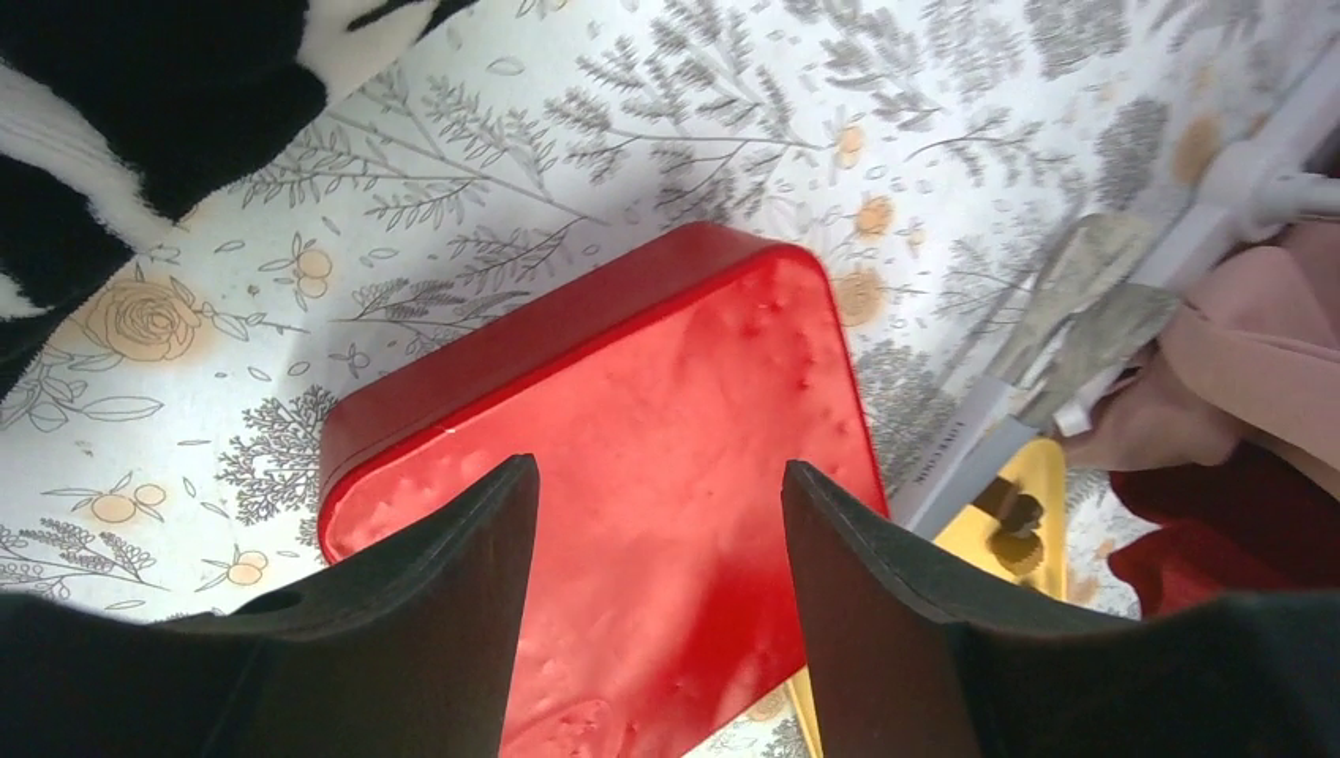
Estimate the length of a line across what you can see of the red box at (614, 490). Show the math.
Real span ≈ 18.8 cm
Endpoints: (522, 309), (729, 717)
Span in pixels = √((729 − 522)² + (717 − 309)²) = 458 px
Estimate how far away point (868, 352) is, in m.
0.344
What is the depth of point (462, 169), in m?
0.234
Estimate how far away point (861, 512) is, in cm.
11.0
